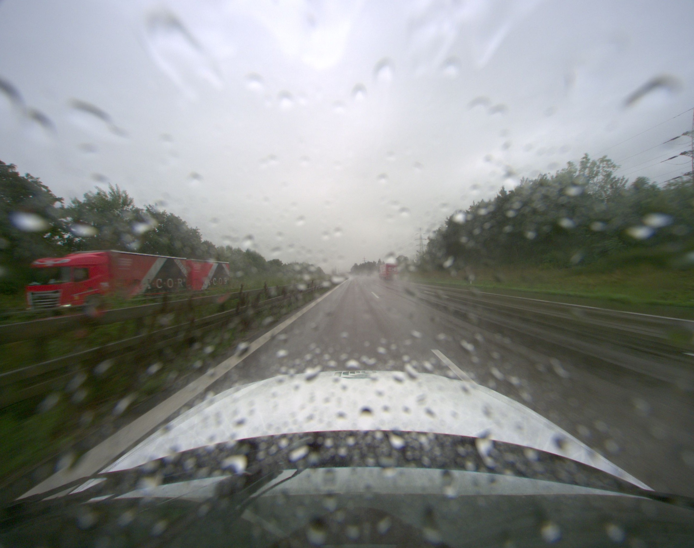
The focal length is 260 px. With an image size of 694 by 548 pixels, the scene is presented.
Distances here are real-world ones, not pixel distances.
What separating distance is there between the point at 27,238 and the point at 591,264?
155 ft

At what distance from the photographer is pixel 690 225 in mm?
15511

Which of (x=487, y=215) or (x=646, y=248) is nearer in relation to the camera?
(x=646, y=248)

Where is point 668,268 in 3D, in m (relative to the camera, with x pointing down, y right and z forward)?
(-0.25, 18.70, 15.35)

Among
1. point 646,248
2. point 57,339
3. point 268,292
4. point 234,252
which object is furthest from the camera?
point 234,252

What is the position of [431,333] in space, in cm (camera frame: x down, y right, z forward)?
(153, 203, 662)

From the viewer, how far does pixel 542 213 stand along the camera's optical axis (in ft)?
84.0

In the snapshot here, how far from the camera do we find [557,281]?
870 inches

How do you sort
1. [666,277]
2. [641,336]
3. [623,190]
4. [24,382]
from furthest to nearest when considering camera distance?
[623,190] → [666,277] → [641,336] → [24,382]

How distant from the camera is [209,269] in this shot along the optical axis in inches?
1136

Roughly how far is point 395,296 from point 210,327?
171 feet

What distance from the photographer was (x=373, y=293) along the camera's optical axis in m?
21.3

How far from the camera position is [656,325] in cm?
698

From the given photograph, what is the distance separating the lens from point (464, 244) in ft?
154

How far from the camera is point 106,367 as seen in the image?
2.73 m

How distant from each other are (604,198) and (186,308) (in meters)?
29.5

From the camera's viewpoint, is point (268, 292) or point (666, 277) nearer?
point (268, 292)

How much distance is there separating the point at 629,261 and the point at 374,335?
22.1 meters

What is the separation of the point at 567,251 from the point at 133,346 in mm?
31744

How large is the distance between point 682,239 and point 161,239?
186ft

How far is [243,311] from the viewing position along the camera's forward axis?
23.7 feet

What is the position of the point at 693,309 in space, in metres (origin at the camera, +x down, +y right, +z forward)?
(1.51, 13.91, 10.59)

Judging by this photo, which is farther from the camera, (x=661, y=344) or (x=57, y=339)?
(x=661, y=344)
